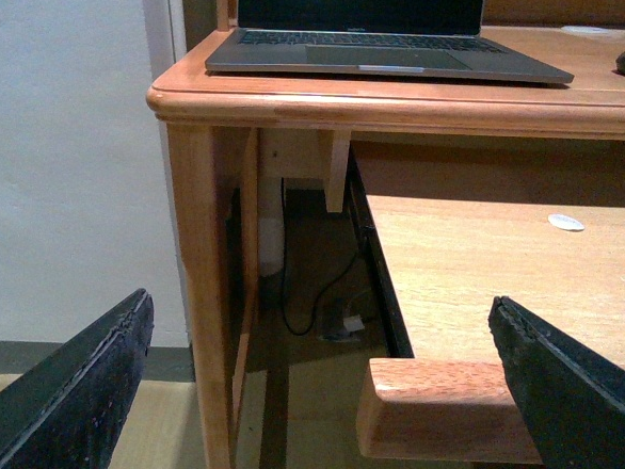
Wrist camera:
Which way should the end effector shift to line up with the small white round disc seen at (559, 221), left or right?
Right
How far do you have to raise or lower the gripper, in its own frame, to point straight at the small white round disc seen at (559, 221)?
Down 9.7 centimetres
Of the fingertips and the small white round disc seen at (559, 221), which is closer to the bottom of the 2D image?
The fingertips
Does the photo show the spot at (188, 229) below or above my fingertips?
Above
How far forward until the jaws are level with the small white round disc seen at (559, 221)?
20.8 centimetres
